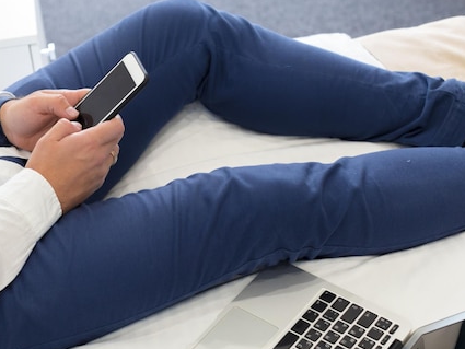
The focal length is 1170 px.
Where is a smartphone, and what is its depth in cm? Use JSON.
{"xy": [112, 92], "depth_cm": 144.6}
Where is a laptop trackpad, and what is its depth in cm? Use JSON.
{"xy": [230, 345], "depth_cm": 139.4}
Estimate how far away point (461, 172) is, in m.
1.472
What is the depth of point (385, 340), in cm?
136.7
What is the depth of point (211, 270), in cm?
142.6
